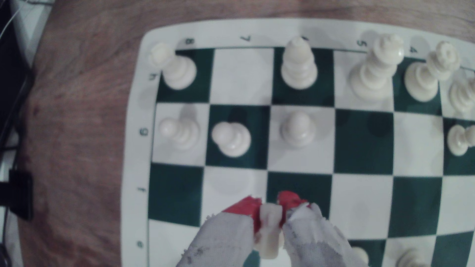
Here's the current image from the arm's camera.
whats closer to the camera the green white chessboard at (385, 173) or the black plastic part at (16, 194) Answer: The green white chessboard.
